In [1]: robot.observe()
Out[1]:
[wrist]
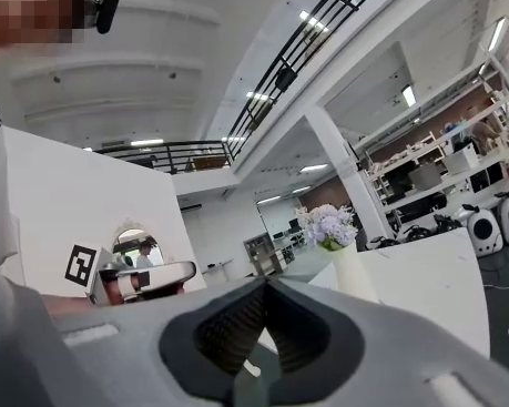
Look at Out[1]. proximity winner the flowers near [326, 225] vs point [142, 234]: The flowers near [326, 225].
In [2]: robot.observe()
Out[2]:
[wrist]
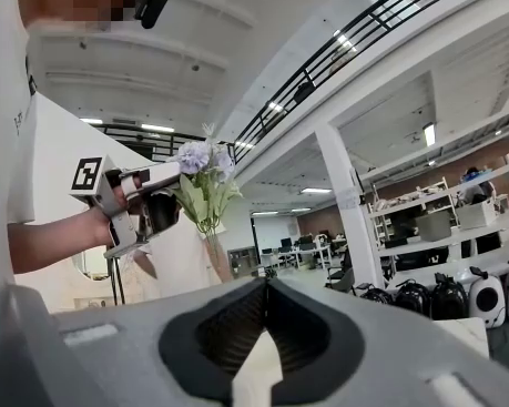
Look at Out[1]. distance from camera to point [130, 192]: 1.44 m.
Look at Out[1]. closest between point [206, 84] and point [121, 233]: Point [121, 233].
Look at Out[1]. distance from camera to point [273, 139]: 2.71 m.
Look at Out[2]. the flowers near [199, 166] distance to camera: 0.22 m.
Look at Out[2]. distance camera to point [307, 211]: 5.72 m.
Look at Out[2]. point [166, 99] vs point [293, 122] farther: Point [166, 99].
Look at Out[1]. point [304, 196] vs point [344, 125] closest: Point [344, 125].
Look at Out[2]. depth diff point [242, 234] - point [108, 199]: 4.66 m.
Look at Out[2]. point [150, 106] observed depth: 4.84 m.
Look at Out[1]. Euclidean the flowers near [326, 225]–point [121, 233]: 1.67 m.
